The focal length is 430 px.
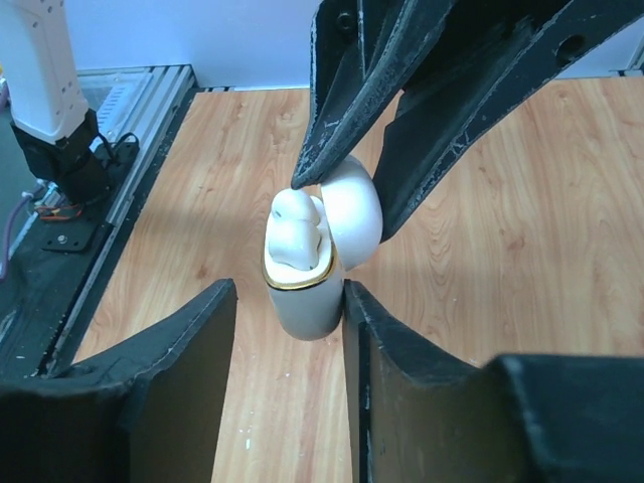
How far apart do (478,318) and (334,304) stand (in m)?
0.342

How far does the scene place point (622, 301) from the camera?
426 millimetres

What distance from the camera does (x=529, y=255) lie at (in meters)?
0.466

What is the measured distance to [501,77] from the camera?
0.412ft

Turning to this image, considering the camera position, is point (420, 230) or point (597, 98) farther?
point (597, 98)

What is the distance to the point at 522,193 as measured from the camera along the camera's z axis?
0.515 metres

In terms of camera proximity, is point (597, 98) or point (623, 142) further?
point (597, 98)

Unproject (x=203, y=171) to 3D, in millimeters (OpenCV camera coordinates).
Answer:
(-167, -98, 600)

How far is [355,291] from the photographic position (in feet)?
0.418

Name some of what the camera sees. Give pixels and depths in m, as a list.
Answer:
- lid (354, 206): 0.117 m
- case (307, 297): 0.120 m
- white earbuds (297, 229): 0.118 m

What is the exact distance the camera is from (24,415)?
0.041 metres

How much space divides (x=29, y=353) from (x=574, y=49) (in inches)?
21.56

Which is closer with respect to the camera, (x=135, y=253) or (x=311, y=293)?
(x=311, y=293)

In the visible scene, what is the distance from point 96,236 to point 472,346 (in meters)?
0.468

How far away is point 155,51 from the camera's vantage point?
75.5 cm

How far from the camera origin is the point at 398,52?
0.379 ft

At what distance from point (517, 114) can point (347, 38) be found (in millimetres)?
515

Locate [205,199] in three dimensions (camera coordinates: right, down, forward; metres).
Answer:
(-0.155, -0.056, 0.568)
